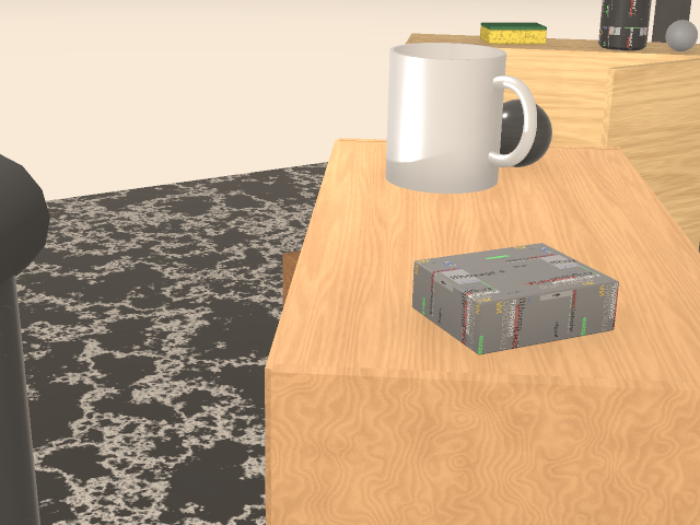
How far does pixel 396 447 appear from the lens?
21.37 inches

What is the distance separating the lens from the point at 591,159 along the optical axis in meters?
0.962

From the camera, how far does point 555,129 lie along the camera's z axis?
7.254ft

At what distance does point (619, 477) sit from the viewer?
541mm

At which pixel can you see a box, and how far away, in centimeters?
(513, 296), 55.8 centimeters

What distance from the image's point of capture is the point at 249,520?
269.6 cm

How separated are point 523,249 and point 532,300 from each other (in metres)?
0.073

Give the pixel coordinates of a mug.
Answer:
(451, 117)

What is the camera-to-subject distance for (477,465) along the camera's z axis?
0.543 m

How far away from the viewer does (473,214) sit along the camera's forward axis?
793mm

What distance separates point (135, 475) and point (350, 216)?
2255mm

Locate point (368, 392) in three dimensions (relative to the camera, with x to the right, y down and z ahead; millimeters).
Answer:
(9, 63, 534)

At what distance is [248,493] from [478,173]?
2.102m

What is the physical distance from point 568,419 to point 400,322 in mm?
111

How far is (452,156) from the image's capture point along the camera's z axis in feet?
2.744

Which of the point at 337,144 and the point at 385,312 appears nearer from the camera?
the point at 385,312

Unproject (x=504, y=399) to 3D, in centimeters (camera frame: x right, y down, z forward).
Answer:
(7.5, 6.6, 53.1)
